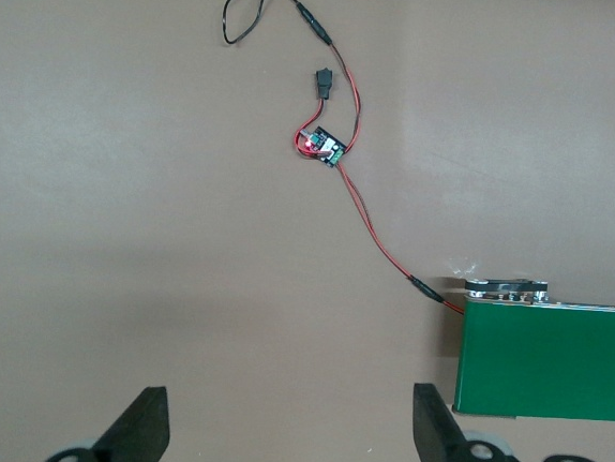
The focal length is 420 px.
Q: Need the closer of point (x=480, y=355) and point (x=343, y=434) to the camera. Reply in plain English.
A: Point (x=480, y=355) and point (x=343, y=434) differ in depth, and the closer of them is point (x=480, y=355).
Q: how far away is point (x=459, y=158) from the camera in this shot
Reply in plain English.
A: The distance from the camera to point (x=459, y=158) is 57.5 centimeters.
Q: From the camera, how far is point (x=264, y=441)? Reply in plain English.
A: From the lens, point (x=264, y=441) is about 61.1 centimeters away.
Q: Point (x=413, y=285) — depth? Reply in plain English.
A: The camera sees point (x=413, y=285) at a depth of 59.0 centimeters.
